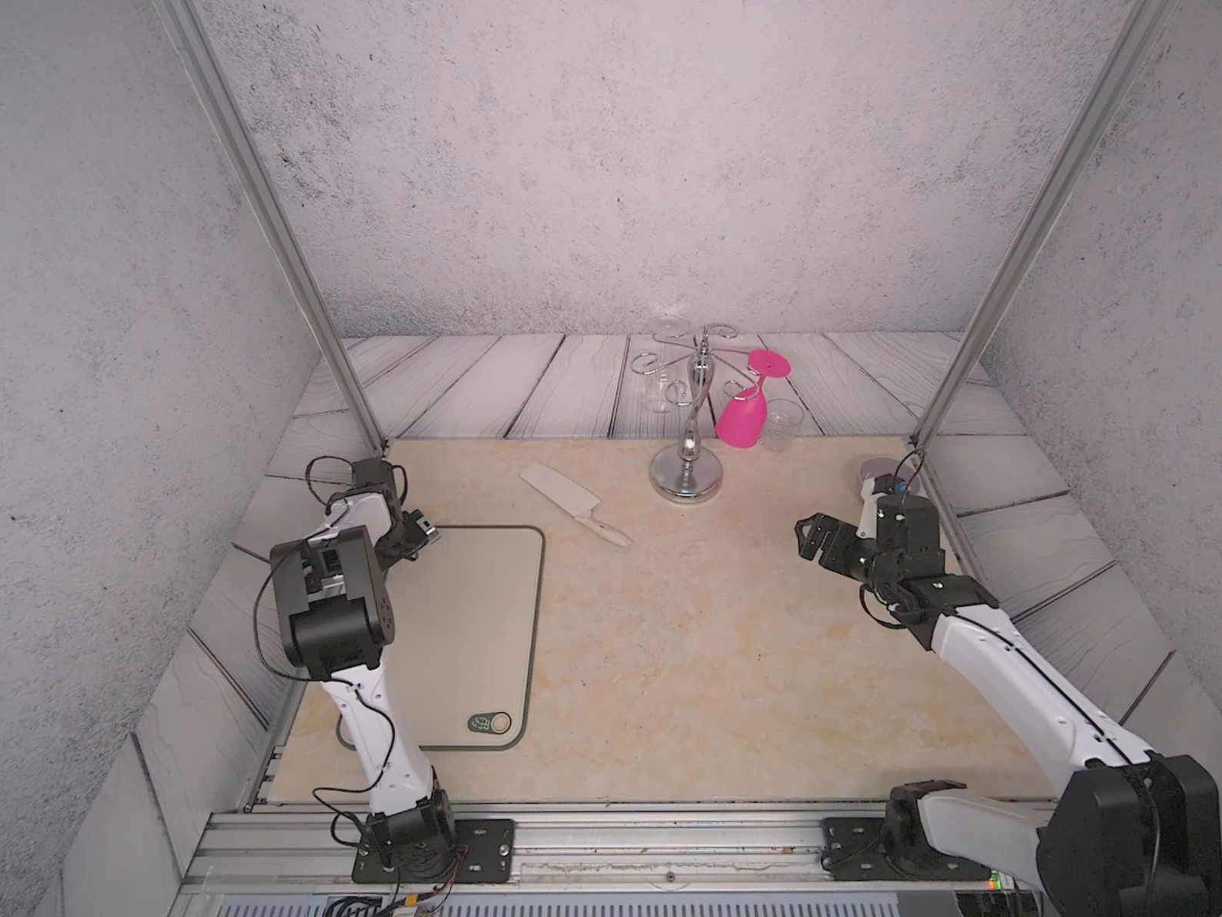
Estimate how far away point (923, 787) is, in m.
0.671
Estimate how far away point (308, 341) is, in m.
1.030
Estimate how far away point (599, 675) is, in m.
0.909
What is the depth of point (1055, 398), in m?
0.902
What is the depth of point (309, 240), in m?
0.942
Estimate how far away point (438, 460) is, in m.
1.227
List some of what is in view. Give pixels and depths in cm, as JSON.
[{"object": "pink plastic wine glass", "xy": [741, 422], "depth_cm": 105.1}, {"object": "silver glass holder stand", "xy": [687, 474], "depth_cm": 116.5}, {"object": "clear plastic cup", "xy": [783, 416], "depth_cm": 122.1}]
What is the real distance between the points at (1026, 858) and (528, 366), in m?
0.992
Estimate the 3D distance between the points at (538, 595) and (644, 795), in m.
0.353
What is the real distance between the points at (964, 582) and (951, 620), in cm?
6.7
